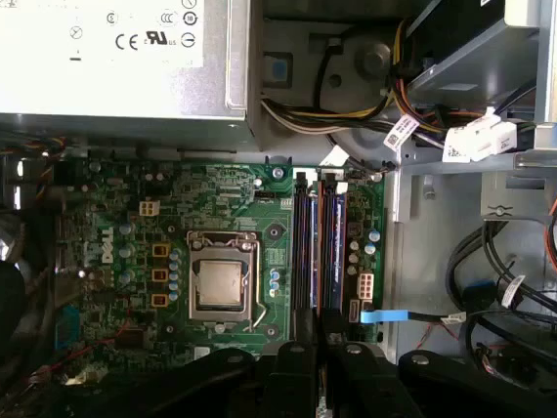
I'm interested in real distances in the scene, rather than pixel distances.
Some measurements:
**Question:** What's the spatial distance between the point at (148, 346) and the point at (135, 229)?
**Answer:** Estimated: 3 inches.

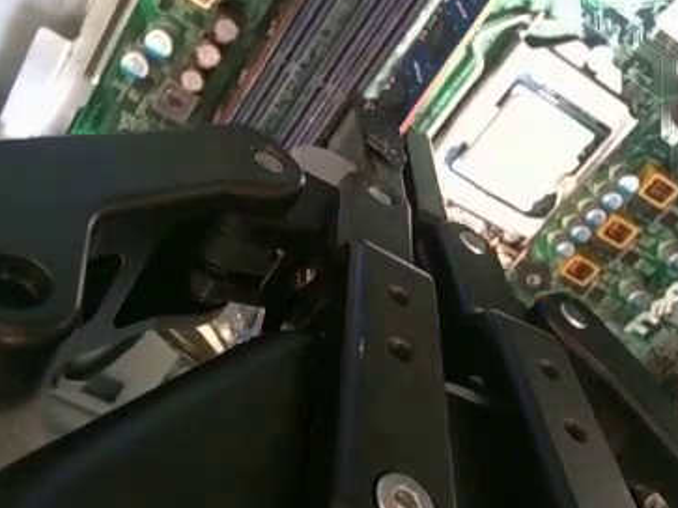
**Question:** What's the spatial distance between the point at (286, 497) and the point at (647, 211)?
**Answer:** Estimated: 8 inches.

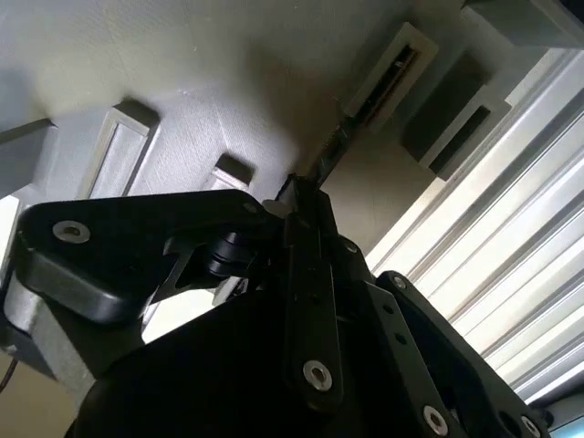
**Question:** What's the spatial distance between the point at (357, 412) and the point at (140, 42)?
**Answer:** Estimated: 6 inches.

